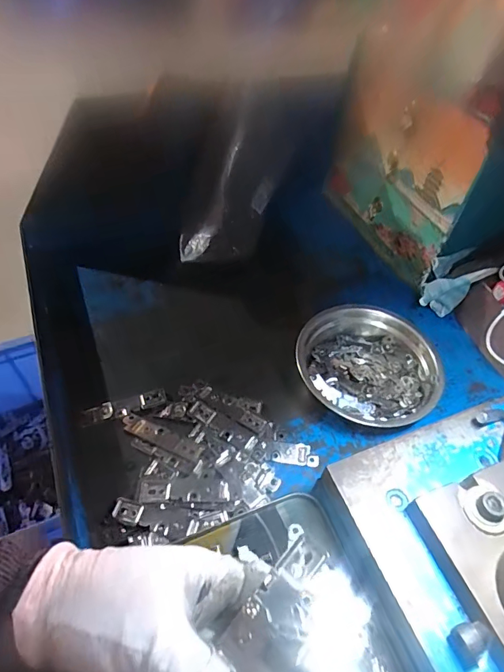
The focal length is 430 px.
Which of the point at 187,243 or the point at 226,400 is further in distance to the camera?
the point at 187,243

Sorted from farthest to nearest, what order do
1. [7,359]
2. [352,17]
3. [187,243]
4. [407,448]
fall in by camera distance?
[7,359] → [187,243] → [352,17] → [407,448]

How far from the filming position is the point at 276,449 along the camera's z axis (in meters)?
0.425

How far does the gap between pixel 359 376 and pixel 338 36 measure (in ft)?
1.076

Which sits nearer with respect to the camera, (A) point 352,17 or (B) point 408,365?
(A) point 352,17

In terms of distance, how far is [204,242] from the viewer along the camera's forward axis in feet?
1.720

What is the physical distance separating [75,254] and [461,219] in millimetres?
520

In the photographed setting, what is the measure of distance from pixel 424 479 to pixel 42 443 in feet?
2.799

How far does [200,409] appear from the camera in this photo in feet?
1.461

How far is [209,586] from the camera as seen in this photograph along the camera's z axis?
233 mm

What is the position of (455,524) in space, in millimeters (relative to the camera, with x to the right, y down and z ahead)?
(128, 119, 272)

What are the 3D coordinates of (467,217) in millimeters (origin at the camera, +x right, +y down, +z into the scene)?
(235, -129, 471)

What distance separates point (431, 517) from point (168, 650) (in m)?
0.173

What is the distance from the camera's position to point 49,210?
583mm

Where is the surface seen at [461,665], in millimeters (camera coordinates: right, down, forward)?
(118, 186, 244)

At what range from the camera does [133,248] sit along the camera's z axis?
655 mm

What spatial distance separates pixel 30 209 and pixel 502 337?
608 mm

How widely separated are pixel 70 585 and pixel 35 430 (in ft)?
2.684

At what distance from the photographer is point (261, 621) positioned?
22.8cm

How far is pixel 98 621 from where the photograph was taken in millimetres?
205

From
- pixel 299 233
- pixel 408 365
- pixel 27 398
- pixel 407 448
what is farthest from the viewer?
pixel 27 398

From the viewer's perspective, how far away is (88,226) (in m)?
0.611

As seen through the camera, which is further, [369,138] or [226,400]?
[369,138]
